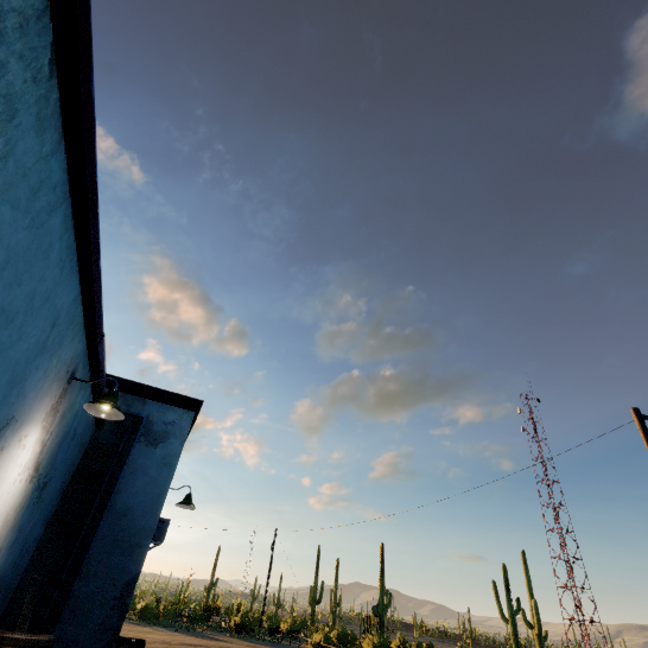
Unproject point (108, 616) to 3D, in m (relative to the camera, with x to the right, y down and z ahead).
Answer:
(-3.29, 4.47, 5.76)

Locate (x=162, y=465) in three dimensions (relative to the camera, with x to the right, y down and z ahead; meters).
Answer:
(-3.07, 2.69, 7.17)

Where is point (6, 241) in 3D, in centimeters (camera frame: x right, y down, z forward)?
(-197, -51, 238)

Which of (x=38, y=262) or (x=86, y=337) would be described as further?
(x=86, y=337)

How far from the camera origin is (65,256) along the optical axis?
3.27 m

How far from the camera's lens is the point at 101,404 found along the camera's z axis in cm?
436

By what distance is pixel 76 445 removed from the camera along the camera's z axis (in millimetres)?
6058

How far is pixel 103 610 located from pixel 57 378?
4177mm

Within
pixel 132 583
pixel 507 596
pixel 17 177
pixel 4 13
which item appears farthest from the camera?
pixel 507 596

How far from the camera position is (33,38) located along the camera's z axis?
2.00 metres

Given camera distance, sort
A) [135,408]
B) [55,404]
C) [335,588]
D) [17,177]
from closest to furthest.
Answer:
[17,177]
[55,404]
[135,408]
[335,588]

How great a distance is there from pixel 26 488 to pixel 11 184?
3.86 m

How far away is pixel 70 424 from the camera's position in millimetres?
5277

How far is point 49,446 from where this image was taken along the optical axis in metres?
4.70

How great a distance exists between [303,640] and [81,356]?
4768 cm

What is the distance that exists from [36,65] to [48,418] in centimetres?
364

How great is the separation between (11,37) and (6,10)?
0.11 meters

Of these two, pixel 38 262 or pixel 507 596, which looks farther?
pixel 507 596

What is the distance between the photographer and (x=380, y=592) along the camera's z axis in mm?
38604

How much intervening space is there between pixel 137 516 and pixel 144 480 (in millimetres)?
608

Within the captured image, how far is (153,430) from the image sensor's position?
24.4 feet

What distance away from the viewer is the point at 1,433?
10.7 ft
